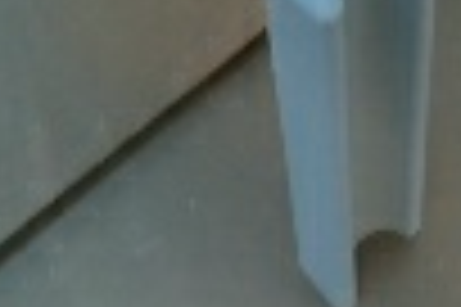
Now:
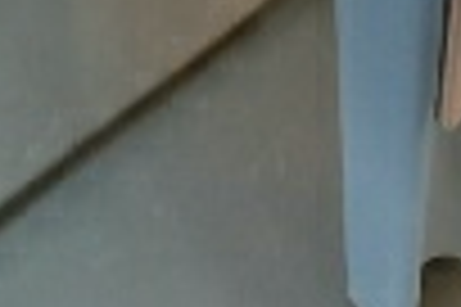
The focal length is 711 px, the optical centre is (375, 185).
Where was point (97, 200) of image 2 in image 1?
[137, 195]
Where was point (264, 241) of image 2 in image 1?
[289, 228]
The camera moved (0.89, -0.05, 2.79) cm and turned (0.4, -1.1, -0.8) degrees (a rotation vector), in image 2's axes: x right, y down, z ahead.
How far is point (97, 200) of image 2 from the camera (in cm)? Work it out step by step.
Match in image 1: (137, 195)
Lens distortion: small
Without the rotation = (137, 195) rotated by (-0.4, 1.1, 0.8) degrees = (152, 197)
Disparity in x = 152 - 97 = 55 px
Pixels from centre = 152 - 375 = -223 px
Depth = (focal length * move right - pixels from centre * move ahead) / disparity = (711 * 0.89 - (-223) * 2.79) / 55 = (632.79 - (-622.17)) / 55 = 1254.96 / 55 = 22.8 cm
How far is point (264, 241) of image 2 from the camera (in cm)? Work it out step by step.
Match in image 1: (289, 228)
Lens distortion: small, but non-square pixels can throw off triangulation
Depth by eye ≈ 22.0 cm
